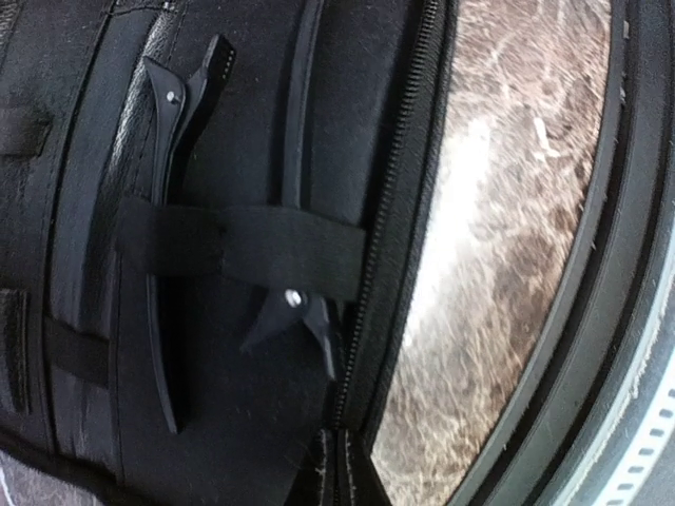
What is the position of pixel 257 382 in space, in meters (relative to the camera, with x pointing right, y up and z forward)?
(-0.021, -0.038, 0.103)

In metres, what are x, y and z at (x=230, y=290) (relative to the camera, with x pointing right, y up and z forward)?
(-0.028, -0.010, 0.100)

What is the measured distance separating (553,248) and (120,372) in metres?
0.15

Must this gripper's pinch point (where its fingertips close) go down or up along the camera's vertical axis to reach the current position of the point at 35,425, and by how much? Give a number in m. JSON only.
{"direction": "down", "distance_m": 0.018}

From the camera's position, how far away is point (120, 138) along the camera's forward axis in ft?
0.32

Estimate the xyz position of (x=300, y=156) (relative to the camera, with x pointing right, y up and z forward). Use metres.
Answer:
(-0.008, 0.026, 0.095)

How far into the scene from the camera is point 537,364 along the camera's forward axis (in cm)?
11.4

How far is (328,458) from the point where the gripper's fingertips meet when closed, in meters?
0.01

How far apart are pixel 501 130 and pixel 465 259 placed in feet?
0.15

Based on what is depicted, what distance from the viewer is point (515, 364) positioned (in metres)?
0.11

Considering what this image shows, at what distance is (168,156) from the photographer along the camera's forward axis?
94mm

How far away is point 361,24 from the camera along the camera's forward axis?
0.09 meters

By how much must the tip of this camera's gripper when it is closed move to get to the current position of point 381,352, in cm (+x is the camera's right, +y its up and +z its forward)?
(1.3, 2.6, 0.8)

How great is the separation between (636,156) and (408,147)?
10.8cm

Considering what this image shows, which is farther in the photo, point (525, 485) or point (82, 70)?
point (525, 485)

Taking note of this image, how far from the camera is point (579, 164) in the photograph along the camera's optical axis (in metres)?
0.11

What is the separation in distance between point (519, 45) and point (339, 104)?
78 mm

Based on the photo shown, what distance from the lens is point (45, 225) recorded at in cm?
9.8

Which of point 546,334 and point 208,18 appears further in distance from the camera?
point 546,334

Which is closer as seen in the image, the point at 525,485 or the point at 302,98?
the point at 302,98

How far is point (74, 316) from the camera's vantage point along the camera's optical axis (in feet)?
0.33

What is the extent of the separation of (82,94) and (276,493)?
0.15 m

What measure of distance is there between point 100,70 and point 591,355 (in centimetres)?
21.1

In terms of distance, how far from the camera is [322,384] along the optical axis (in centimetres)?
10.2

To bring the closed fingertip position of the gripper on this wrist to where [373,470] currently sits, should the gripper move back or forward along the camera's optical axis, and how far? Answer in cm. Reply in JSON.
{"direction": "back", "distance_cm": 2.2}
